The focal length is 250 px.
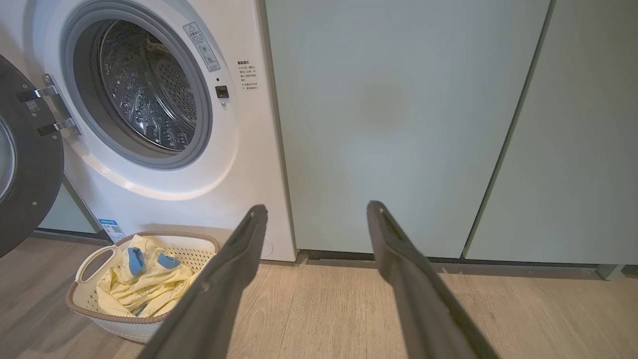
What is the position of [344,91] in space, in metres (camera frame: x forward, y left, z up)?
(0.421, -0.046, 0.151)

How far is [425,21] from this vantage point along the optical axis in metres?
0.354

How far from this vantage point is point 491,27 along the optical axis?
34.7cm

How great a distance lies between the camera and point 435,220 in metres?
0.548

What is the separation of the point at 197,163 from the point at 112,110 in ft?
0.836

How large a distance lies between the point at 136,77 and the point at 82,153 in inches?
9.68

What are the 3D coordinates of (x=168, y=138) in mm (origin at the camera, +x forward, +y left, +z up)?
(581, 358, 97)

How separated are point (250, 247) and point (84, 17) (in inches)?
24.00

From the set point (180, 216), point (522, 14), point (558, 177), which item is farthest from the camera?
point (180, 216)

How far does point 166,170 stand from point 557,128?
81.1 cm

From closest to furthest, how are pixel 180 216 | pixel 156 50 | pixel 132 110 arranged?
pixel 156 50 → pixel 132 110 → pixel 180 216

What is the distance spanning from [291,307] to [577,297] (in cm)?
72.3

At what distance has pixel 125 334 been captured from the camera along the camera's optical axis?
489mm

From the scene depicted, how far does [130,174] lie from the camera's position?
609mm

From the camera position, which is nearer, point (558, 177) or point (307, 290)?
point (558, 177)

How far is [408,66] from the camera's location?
0.389 metres

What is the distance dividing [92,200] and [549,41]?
1.060 metres

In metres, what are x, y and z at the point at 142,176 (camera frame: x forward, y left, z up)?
(0.608, 0.440, 0.006)

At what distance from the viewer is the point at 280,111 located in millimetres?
453

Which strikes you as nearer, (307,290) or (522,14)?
(522,14)

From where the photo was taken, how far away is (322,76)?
1.354ft

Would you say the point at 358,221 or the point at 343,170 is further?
the point at 358,221

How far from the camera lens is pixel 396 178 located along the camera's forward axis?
0.501 m
